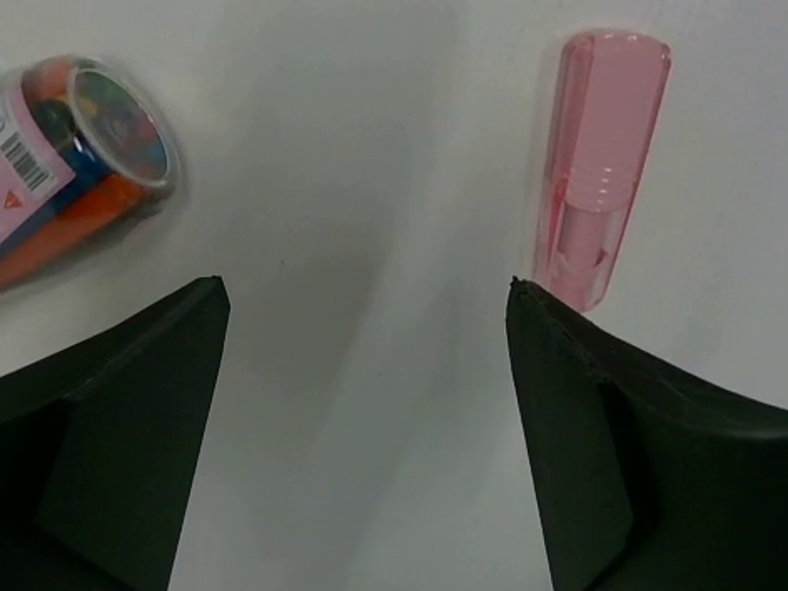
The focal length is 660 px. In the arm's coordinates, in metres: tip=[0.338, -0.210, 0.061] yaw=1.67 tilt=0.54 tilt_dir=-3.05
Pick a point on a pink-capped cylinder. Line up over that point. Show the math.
Pink-capped cylinder: at (611, 70)
Where the gripper would land: (365, 222)
Error right in the picture ≈ 0.066 m
Error up in the picture ≈ 0.045 m
Picture right, in the arm's axes = (cos(yaw), sin(yaw)) = (cos(1.67), sin(1.67)) = (-0.099, 0.995)
Picture up, in the arm's axes = (-sin(yaw), cos(yaw)) = (-0.995, -0.099)
Move = error right * picture right + error up * picture up = 0.066 * (-0.099, 0.995) + 0.045 * (-0.995, -0.099) = (-0.051, 0.061) m
Target = tip + move = (0.338, -0.210) + (-0.051, 0.061) = (0.287, -0.149) m
Distance to move = sqrt((-0.051)^2 + 0.061^2) = 0.080 m
Lined up to begin with (within 0.02 m)? 0.080 >= 0.02, so no
